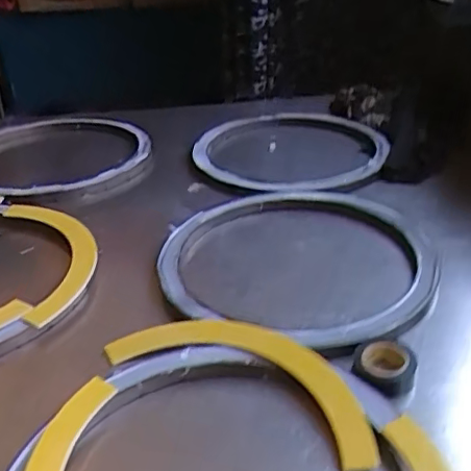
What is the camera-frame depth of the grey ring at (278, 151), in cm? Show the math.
Edges: (191, 151), (390, 151)
Actual size across the line of sight ≈ 33.9 cm
Size in the image = 390 - 191 = 199 px
Focal length ≈ 590 px
Distance from the camera = focal length × actual size / size in the image = 590 × 33.9 / 199 = 100.5 cm
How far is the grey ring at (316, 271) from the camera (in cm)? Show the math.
Edges: (169, 234), (434, 302)
Actual size across the line of sight ≈ 33.5 cm
Size in the image = √((434 - 169)² + (302 - 234)²) = 274 px
Distance from the camera = focal length × actual size / size in the image = 590 × 33.5 / 274 = 72.1 cm
